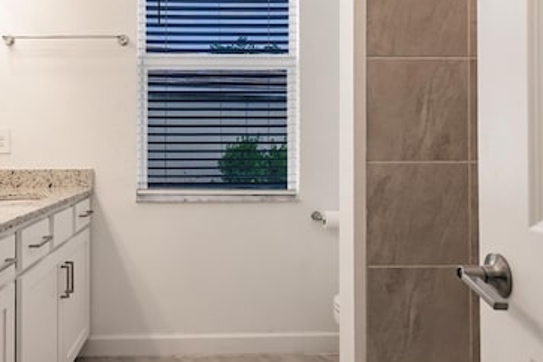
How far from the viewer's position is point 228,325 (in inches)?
92.5

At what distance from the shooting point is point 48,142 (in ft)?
7.09

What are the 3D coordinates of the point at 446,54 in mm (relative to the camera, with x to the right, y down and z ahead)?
(503, -374, 1314)

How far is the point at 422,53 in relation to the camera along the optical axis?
51.5 inches

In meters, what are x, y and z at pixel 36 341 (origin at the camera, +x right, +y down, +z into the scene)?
(-0.83, 0.56, 1.49)

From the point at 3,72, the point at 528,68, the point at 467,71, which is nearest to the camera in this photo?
the point at 528,68

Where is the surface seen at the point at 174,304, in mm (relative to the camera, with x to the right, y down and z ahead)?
(-521, 641, 2303)

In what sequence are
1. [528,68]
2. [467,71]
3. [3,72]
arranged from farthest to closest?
[3,72]
[467,71]
[528,68]

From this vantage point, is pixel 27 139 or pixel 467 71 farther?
pixel 27 139

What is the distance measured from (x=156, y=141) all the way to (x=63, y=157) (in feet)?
1.61

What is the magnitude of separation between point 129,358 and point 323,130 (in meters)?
1.55

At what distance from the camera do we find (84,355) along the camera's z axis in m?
2.22

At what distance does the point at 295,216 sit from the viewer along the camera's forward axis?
7.77 ft

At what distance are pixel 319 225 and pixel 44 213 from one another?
1385 mm

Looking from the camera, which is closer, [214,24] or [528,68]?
[528,68]

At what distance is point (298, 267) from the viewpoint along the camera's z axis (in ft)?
7.82

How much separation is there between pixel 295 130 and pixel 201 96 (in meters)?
0.55

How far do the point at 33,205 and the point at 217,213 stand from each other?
101cm

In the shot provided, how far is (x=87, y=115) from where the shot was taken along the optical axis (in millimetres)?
2182

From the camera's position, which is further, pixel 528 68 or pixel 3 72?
pixel 3 72

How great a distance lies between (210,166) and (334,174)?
0.67 metres

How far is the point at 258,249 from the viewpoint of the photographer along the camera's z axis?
236cm

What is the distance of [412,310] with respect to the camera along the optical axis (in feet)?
4.49
